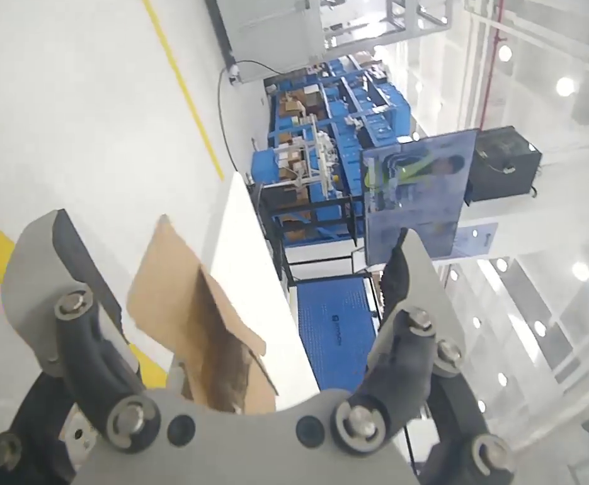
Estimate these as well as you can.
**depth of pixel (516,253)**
3.97 m

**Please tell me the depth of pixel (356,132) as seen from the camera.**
4.19 m

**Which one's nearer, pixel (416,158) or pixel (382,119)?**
pixel (416,158)

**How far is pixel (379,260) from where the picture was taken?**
3.25 m

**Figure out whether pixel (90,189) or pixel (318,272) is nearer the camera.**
pixel (90,189)

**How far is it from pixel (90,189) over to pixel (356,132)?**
3.88 m

